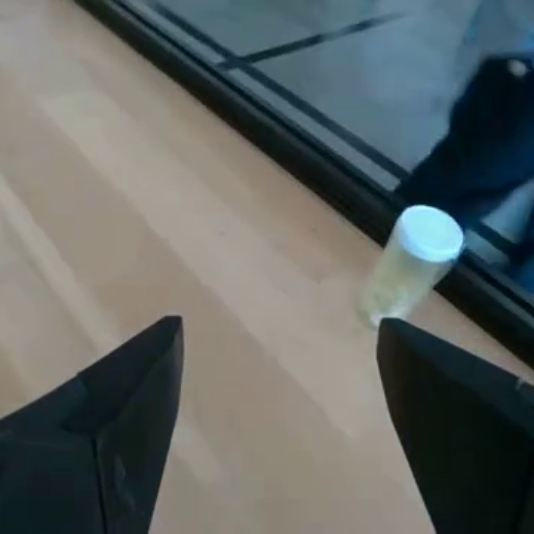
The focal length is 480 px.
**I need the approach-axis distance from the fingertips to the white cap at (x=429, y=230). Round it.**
~4 inches.

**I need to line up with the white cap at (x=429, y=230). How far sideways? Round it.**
3 inches to the right.

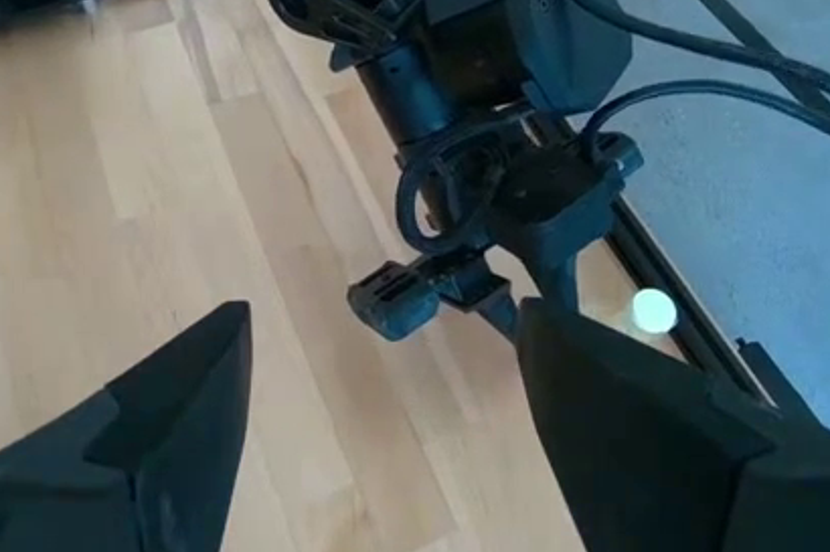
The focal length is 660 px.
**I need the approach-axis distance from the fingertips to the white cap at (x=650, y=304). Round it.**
~10 inches.

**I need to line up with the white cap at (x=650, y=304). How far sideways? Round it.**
7 inches to the right.

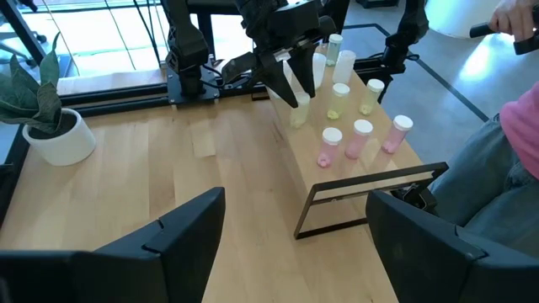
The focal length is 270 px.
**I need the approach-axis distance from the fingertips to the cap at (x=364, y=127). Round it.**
~11 inches.

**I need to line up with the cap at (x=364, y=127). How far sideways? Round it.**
5 inches to the right.

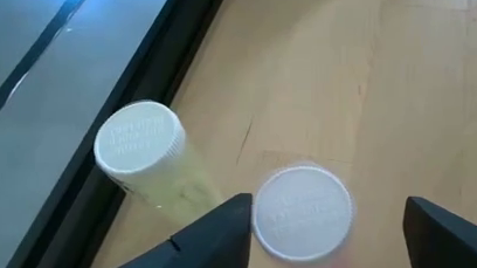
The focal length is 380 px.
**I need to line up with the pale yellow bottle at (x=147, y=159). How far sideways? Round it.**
2 inches to the left.

